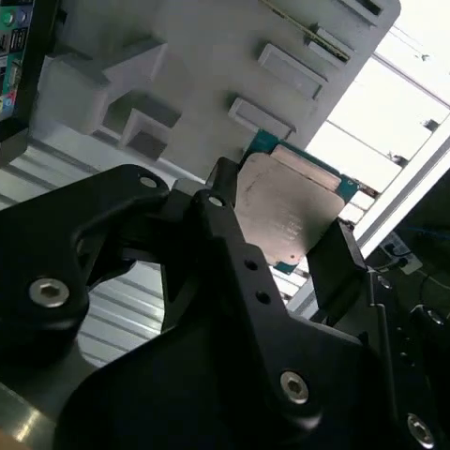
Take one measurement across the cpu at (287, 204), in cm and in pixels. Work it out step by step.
Real size ≈ 4.4 cm
Endpoints: (239, 168), (323, 232)
Size in pixels = √((323 - 239)² + (232 - 168)²) = 106 px
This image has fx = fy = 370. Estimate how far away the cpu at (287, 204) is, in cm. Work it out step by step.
Depth = focal length × real size / size in pixels = 370 × 4.4 / 106 = 15.4 cm
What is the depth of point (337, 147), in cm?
33.6
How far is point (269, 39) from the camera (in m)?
0.29
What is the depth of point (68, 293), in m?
0.06
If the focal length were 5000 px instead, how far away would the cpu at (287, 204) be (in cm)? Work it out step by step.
Depth = focal length × real size / size in pixels = 5000 × 4.4 / 106 = 207.5 cm
